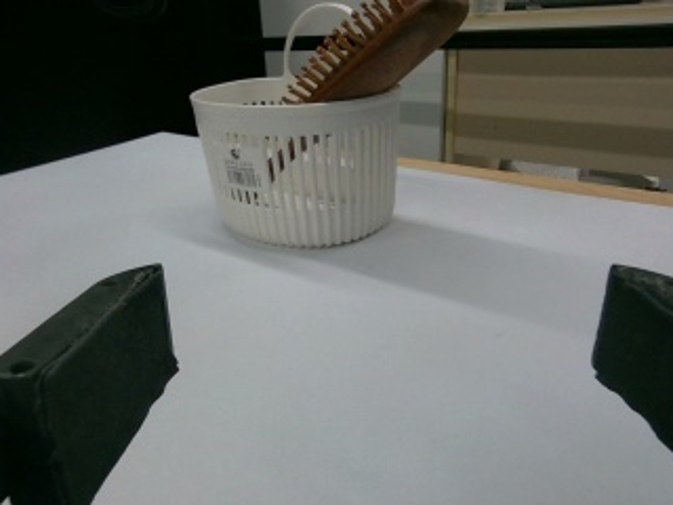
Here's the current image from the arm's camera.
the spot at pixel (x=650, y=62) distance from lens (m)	1.117
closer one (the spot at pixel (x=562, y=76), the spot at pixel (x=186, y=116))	spot at pixel (x=562, y=76)
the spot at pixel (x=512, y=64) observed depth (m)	1.296
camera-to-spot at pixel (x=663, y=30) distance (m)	0.853
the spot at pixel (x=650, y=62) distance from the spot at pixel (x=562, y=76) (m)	0.202
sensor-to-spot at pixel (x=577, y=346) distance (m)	0.218
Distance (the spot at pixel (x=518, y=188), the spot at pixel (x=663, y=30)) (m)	0.731
